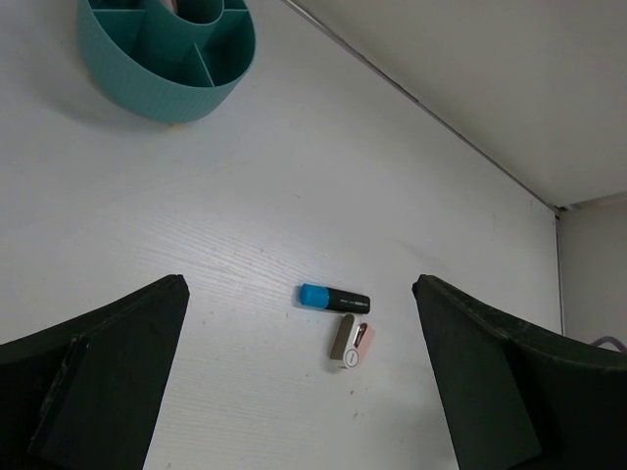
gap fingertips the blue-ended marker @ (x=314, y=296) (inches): 12
